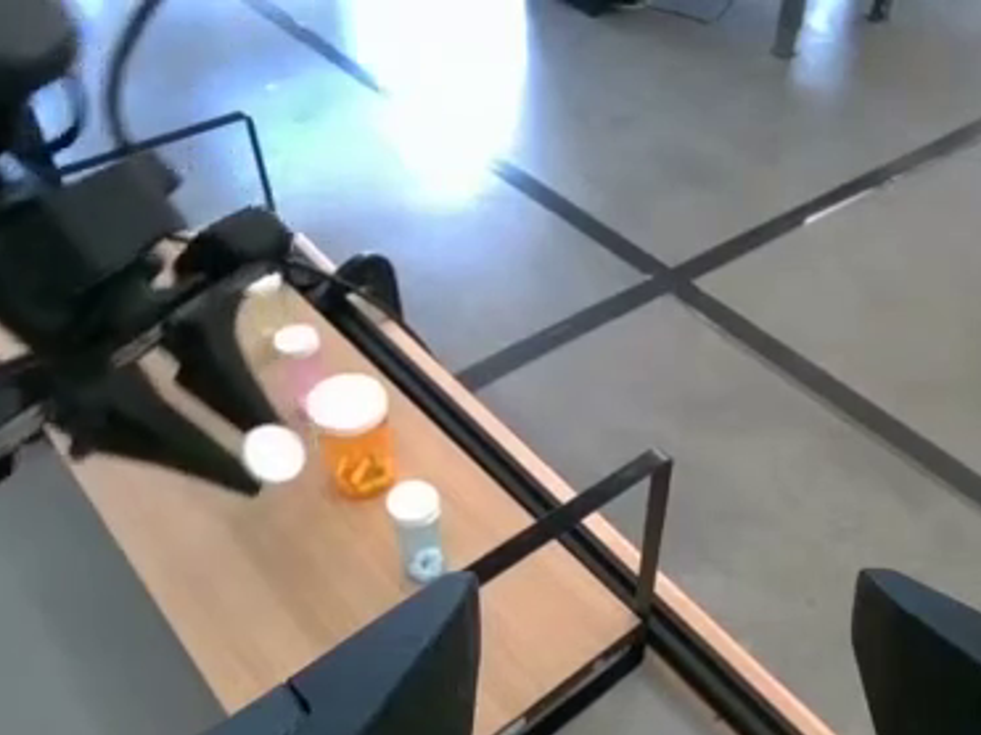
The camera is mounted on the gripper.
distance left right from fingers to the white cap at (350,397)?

158mm left.

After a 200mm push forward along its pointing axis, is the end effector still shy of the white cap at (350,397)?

Yes.

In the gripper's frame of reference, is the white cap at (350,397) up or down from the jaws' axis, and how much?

75mm down.

